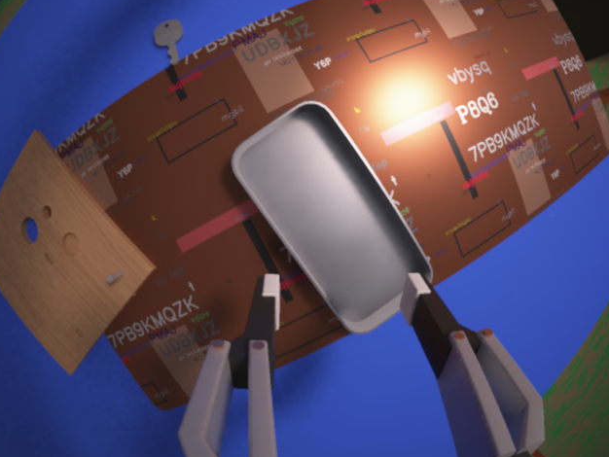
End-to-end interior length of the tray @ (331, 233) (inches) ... 6.1
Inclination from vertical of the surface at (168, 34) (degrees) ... 90
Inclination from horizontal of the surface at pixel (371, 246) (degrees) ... 0
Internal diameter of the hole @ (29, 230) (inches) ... 0.9
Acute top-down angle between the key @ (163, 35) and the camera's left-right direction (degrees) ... 74
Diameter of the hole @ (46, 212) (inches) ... 0.5
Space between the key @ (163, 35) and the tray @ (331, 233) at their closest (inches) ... 3.5
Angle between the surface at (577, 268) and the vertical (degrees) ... 90
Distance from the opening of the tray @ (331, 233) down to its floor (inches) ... 0.8
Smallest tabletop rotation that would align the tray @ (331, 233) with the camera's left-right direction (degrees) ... 55
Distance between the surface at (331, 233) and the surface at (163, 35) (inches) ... 8.1
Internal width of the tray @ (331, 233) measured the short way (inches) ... 2.9
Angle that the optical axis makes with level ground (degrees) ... 83
